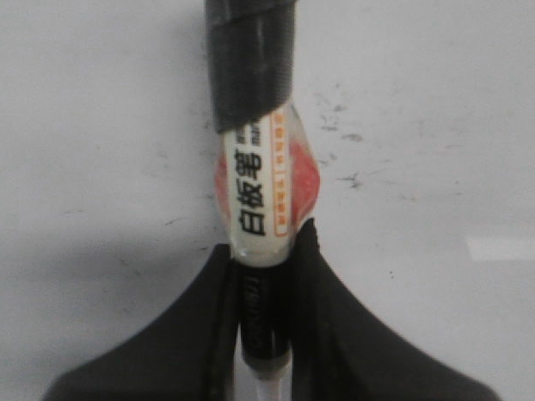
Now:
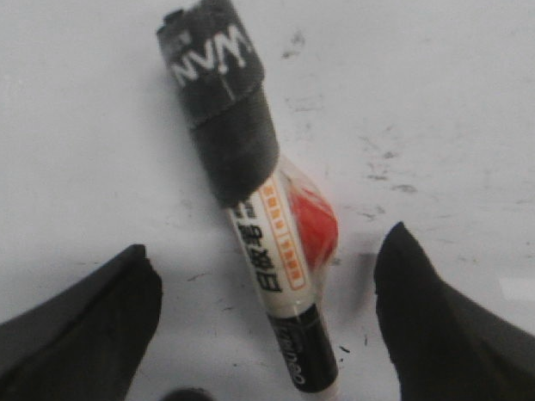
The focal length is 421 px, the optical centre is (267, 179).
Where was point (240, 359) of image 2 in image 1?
hidden
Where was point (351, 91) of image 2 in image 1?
[304, 52]
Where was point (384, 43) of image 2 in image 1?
[331, 10]
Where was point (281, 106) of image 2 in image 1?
hidden
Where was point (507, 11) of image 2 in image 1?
out of view
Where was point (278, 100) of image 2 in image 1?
hidden
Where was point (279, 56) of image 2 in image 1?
hidden
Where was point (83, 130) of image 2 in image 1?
[69, 90]
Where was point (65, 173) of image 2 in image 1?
[55, 129]
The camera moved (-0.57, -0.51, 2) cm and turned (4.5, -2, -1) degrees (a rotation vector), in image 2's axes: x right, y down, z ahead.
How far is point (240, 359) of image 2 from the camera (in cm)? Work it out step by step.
Same point in image 1: hidden, so can't triangulate
Estimated depth ≈ 15.7 cm
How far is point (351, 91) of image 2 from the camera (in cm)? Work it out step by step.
Same point in image 1: (304, 52)
Lens distortion: small
Without the rotation = (304, 52) rotated by (-4.5, 2, 1) degrees = (320, 88)
Shift in x = 320 − 351 = -31 px
Pixels from centre = 320 − 267 = 53 px
Depth = (focal length × move right − pixels from centre × move ahead) / shift = (421 × (-0.57) − 53 × 2) / (-31) = (-239.97 − 106) / (-31) = -345.97 / (-31) = 11.2 cm
